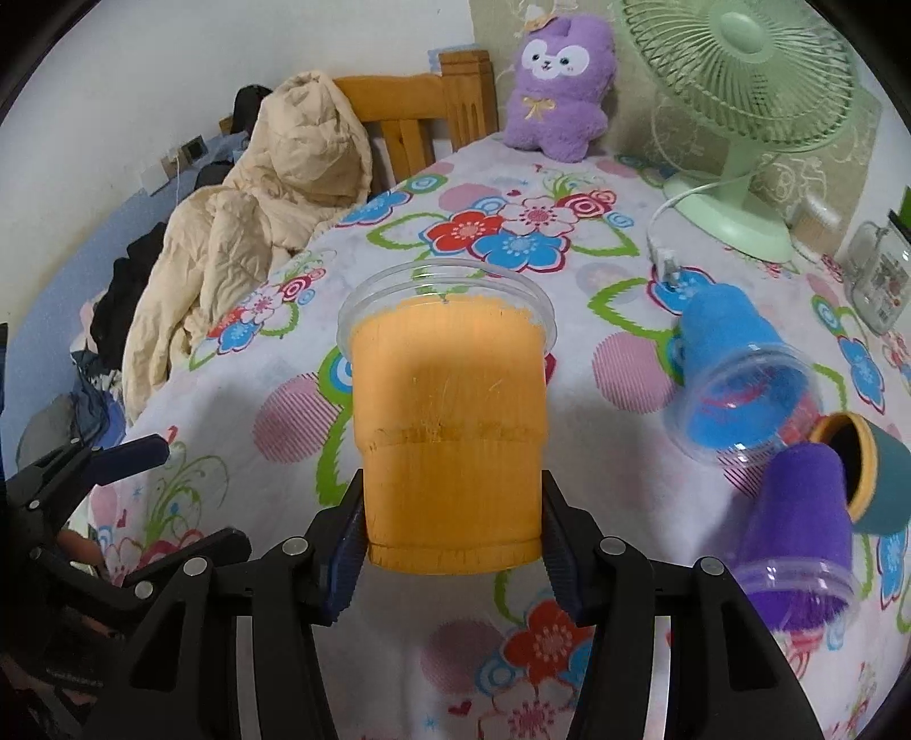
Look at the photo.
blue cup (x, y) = (734, 375)
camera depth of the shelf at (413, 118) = Not in the image
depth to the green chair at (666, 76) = Not found
